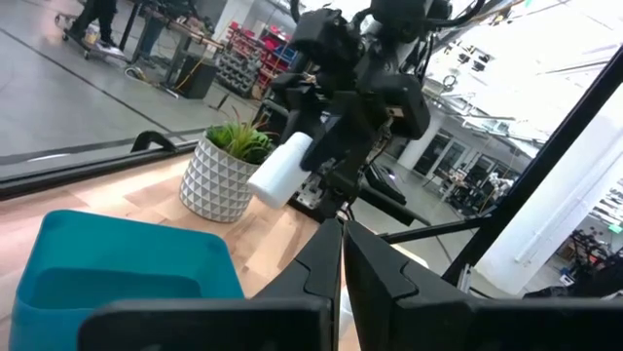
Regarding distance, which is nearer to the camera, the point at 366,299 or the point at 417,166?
the point at 366,299

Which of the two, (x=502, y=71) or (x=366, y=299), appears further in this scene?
(x=502, y=71)

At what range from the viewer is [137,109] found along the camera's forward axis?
3113mm

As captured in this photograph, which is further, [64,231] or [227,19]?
[227,19]

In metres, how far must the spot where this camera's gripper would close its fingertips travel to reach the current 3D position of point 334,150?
0.184

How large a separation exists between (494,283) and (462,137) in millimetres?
2028

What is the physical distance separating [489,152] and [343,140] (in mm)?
4783

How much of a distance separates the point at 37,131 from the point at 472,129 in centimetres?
475.9

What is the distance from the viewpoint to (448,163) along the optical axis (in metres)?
4.622

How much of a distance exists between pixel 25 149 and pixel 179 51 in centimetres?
257.7

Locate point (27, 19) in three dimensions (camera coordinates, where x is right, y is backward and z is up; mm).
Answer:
(-3220, -3514, 1789)

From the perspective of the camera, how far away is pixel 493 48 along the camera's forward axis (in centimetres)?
420.1

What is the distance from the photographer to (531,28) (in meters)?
3.931

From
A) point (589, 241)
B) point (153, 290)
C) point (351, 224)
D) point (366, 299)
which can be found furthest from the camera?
point (589, 241)

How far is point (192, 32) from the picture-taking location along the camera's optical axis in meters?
3.983

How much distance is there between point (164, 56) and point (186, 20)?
1.779 ft

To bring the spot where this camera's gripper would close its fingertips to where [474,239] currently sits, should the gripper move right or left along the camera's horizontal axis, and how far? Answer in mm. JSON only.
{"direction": "right", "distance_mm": 393}

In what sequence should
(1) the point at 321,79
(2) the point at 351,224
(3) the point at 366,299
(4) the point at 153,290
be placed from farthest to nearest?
(4) the point at 153,290, (1) the point at 321,79, (2) the point at 351,224, (3) the point at 366,299

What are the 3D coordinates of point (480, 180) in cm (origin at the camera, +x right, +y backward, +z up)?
(235.2, -443.5, -3.4)

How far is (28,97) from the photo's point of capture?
7.725 feet

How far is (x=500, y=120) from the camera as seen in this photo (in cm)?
430.9

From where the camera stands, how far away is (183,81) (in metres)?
4.086

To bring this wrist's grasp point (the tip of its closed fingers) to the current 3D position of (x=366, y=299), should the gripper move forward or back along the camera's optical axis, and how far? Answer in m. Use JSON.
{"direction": "back", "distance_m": 0.034}

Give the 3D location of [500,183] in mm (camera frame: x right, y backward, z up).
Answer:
(2589, -4341, -74)

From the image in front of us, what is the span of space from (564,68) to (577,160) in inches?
62.16

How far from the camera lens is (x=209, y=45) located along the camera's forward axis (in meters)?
4.178

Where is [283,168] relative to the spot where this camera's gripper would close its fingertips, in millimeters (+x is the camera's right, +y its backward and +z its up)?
(-36, -159, 28)
